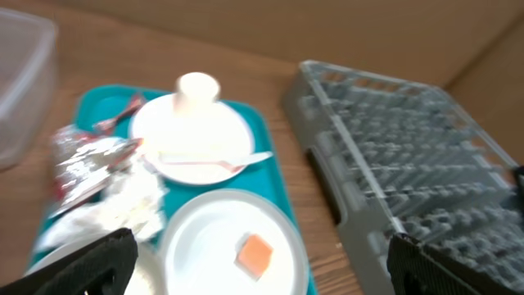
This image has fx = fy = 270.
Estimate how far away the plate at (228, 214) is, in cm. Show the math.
Real size ≈ 18.2 cm
Edge pixels: (160, 242), (301, 242)
Size in pixels = 301 − 160 = 141 px
Distance = focal length × real size ÷ size in pixels = 270 × 18.2 ÷ 141 = 34.9 cm
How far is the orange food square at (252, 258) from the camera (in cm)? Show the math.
Real size ≈ 3.8 cm
Edge pixels: (244, 267), (266, 244)
Size in pixels = √((266 − 244)² + (267 − 244)²) = 32 px
Distance = focal length × real size ÷ size in pixels = 270 × 3.8 ÷ 32 = 32.1 cm
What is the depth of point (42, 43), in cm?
32.0
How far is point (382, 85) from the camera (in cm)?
67.5
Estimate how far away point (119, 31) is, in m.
0.551
